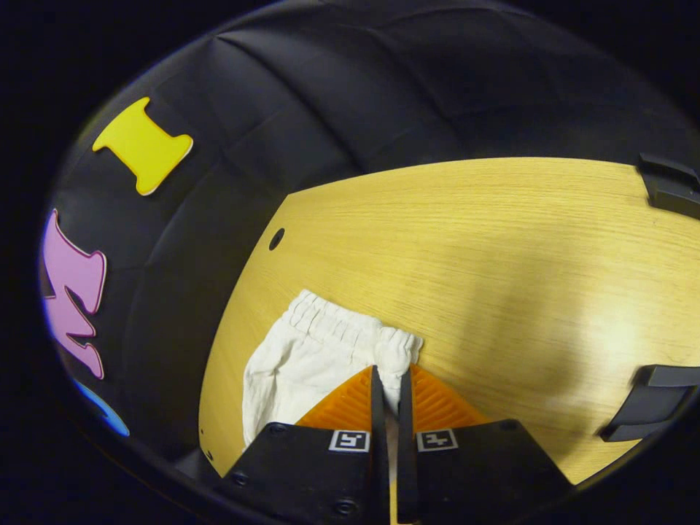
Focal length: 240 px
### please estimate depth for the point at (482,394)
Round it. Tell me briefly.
Seen from the camera, the point at (482,394) lies at a depth of 10 centimetres.

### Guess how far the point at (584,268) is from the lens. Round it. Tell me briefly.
From where the picture was taken, the point at (584,268) is about 9 centimetres away.

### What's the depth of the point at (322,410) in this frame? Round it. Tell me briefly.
In this image, the depth of the point at (322,410) is roughly 9 centimetres.

